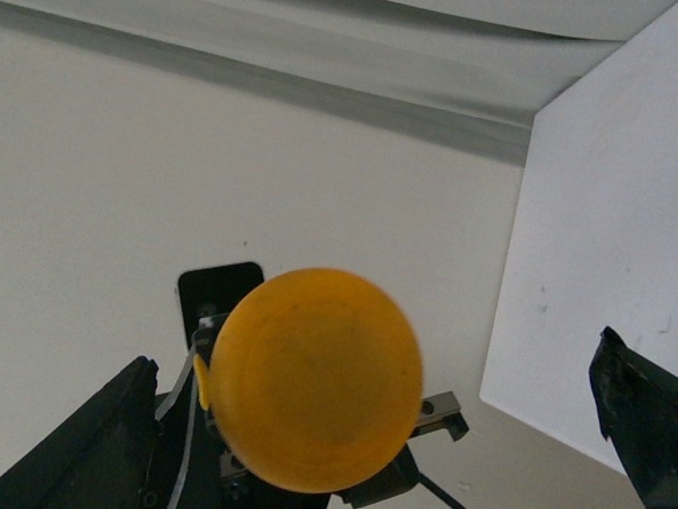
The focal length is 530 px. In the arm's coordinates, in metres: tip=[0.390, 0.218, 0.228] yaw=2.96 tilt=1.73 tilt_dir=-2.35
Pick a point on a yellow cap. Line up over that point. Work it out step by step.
Yellow cap: at (315, 381)
Going straight down, the gripper lands: right of the image
Offset right in the image ≈ -0.004 m
Offset up in the image ≈ -0.014 m
Image right, in the arm's axes = (cos(yaw), sin(yaw)) = (cos(2.96), sin(2.96)) = (-0.984, 0.181)
Image up, in the arm's axes = (-sin(yaw), cos(yaw)) = (-0.181, -0.984)
Move = offset right × image right + offset up × image up = -0.004 × (-0.984, 0.181) + (-0.014) × (-0.181, -0.984) = (0.006, 0.013) m
Goal = tip + move = (0.390, 0.218) + (0.006, 0.013) = (0.396, 0.231) m
Length of the move = √(0.006² + 0.013²) = 0.014 m
Already lined up (within 0.02 m)? 0.014 < 0.02, so yes
